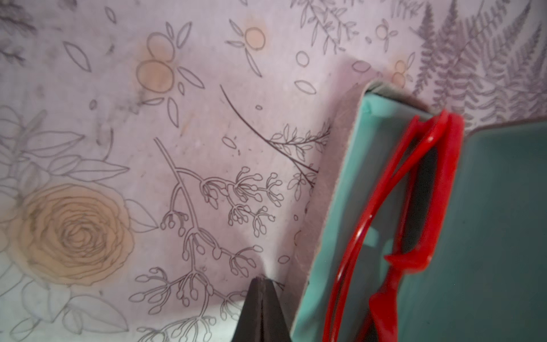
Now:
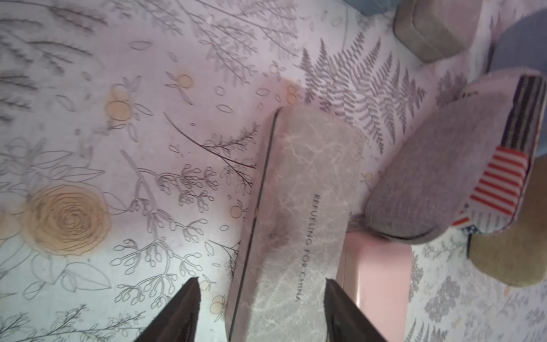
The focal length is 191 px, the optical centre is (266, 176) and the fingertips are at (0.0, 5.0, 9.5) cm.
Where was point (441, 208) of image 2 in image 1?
out of view
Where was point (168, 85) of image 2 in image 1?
[230, 43]
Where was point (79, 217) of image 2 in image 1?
[91, 232]
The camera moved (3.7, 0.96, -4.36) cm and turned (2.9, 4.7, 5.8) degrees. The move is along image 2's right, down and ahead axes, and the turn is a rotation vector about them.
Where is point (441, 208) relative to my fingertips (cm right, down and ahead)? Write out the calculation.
Match in image 1: out of view, so can't triangulate
Depth by eye ≈ 13.8 cm
Right of the camera ≈ 12.7 cm
Down from the camera ≈ 2.1 cm
Offset = (right, down, depth) − fingertips = (12.7, 2.1, 13.8) − (0.0, 5.0, 9.5) = (12.7, -2.9, 4.3) cm
Would the fingertips close on that exact spot? no
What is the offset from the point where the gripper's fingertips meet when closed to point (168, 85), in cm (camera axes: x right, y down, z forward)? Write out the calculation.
Match in image 1: (230, 43)
Lens distortion: small
With the camera's turn undone = (230, 43) rotated by (-2.9, -4.7, -5.8) degrees = (202, 59)
Parallax in x = 202 − 168 = 34 px
Pixels from centre = 202 − 266 = -64 px
Depth = (focal length × move right − pixels from centre × move ahead) ÷ parallax = (191 × 3.7 − (-64) × (-4.36)) ÷ 34 = (706.7 − 279.04) ÷ 34 = 427.66 ÷ 34 = 12.6 cm
Right of the camera ≈ -6.5 cm
Down from the camera ≈ -5.6 cm
Offset = (right, down, depth) − fingertips = (-6.5, -5.6, 12.6) − (0.0, 5.0, 9.5) = (-6.5, -10.6, 3.1) cm
Would the fingertips close on that exact spot? no
